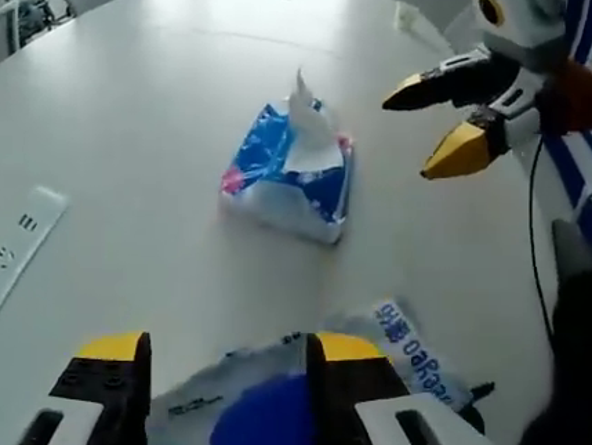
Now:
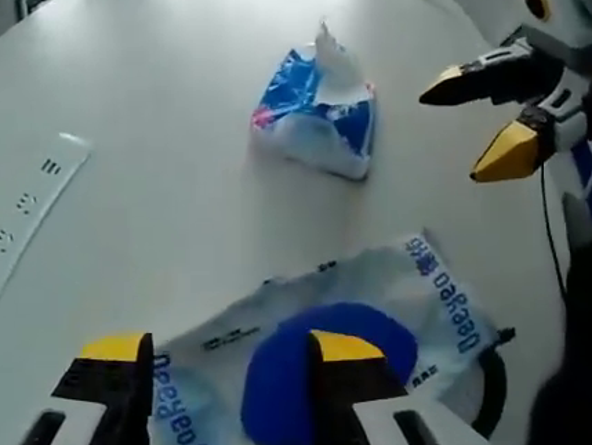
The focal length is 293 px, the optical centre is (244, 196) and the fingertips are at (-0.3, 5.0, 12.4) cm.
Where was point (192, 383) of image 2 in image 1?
[160, 442]
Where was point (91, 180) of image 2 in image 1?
[67, 238]
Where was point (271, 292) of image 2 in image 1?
[234, 363]
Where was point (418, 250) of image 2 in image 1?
[389, 318]
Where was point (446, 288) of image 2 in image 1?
[416, 354]
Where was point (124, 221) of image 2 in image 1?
[96, 284]
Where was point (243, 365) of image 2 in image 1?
[207, 430]
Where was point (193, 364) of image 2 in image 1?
[163, 424]
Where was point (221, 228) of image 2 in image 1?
[188, 296]
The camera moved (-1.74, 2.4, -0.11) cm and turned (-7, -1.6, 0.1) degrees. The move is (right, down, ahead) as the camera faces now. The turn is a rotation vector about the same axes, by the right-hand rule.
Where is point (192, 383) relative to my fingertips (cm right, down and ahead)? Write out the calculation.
In image 1: (160, 442)
Lens distortion: too large to triangulate
Depth by eye ≈ 14.2 cm
Right of the camera ≈ -3.0 cm
Down from the camera ≈ 10.8 cm
Offset = (right, down, depth) - fingertips = (-3.0, 10.8, 14.2) - (-0.3, 5.0, 12.4) = (-2.7, 5.8, 1.8) cm
Between the fingers? no
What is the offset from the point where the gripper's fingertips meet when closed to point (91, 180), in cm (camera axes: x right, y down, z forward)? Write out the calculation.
In image 1: (67, 238)
Lens distortion: too large to triangulate
Depth by eye ≈ 24.2 cm
Right of the camera ≈ -14.0 cm
Down from the camera ≈ -1.4 cm
Offset = (right, down, depth) - fingertips = (-14.0, -1.4, 24.2) - (-0.3, 5.0, 12.4) = (-13.7, -6.4, 11.8) cm
Between the fingers? no
